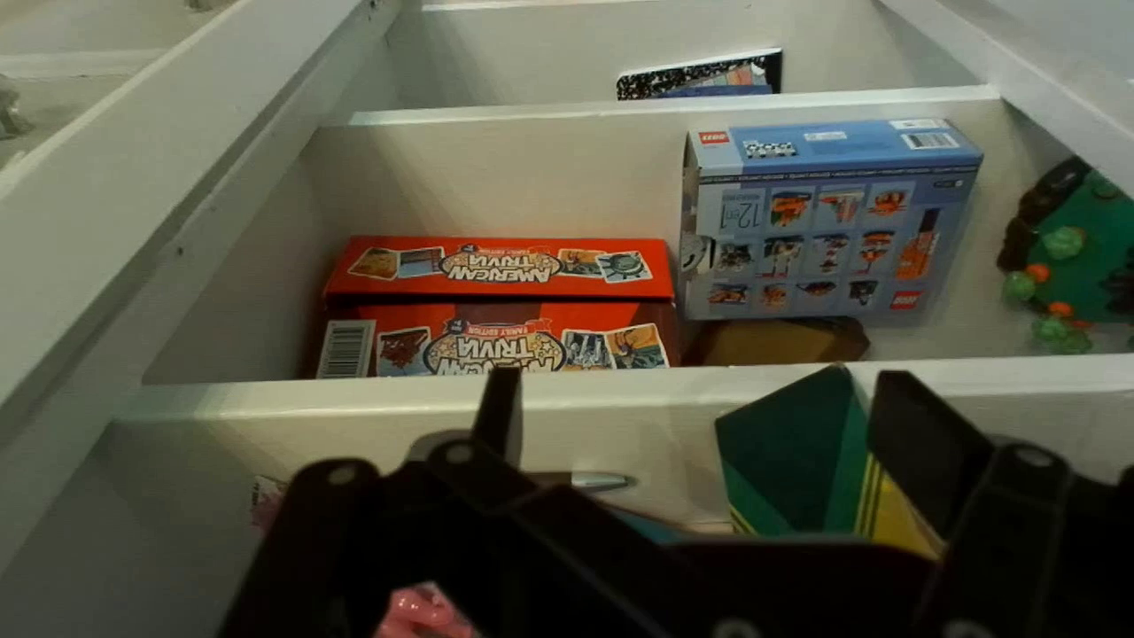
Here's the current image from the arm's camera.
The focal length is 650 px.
<question>With 12 o'clock as straight ahead, which is closer to the direction of the blue Lego box at (829, 227) for a viewer in front of the camera looking back at it: 3 o'clock or 9 o'clock?</question>
<answer>9 o'clock.</answer>
<question>If you covered the half of the photo that doesn't show the blue Lego box at (829, 227), which half would stay visible, left or right?</question>
<answer>Right.</answer>
